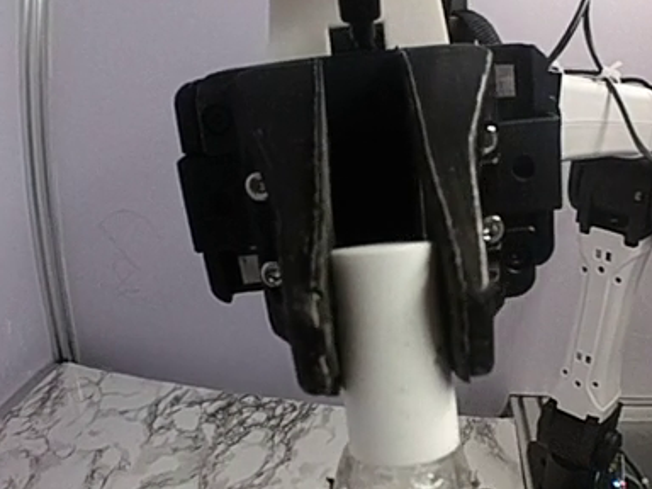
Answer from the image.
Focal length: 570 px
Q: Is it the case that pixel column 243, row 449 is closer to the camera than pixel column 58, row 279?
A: yep
